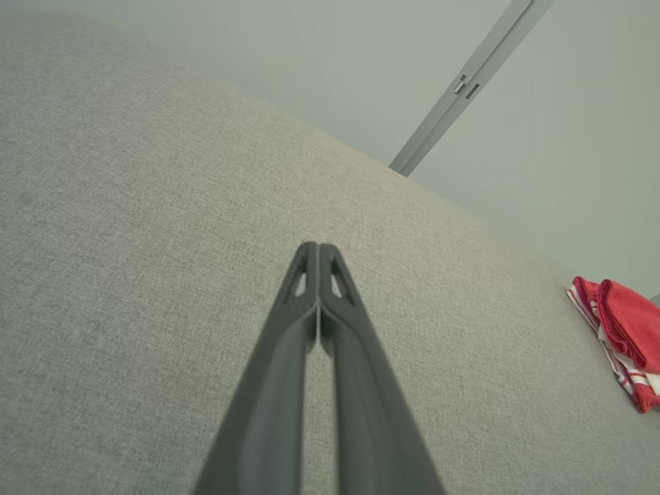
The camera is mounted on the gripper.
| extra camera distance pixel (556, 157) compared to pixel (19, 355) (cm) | 65.9 |
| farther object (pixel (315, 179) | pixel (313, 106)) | pixel (313, 106) |
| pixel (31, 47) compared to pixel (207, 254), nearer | pixel (207, 254) |
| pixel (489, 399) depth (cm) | 26.4 |
